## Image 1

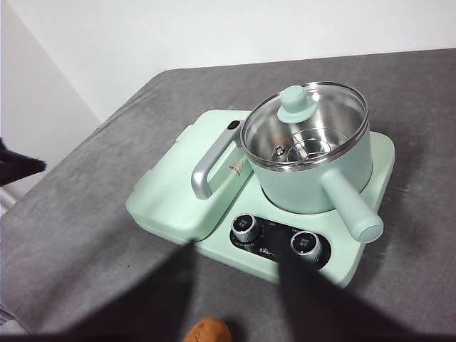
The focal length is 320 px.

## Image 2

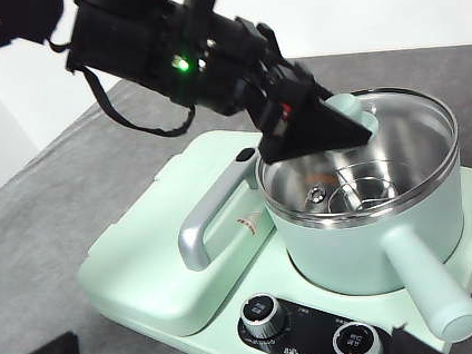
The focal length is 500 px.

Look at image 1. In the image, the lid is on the right.
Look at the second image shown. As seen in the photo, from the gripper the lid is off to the right.
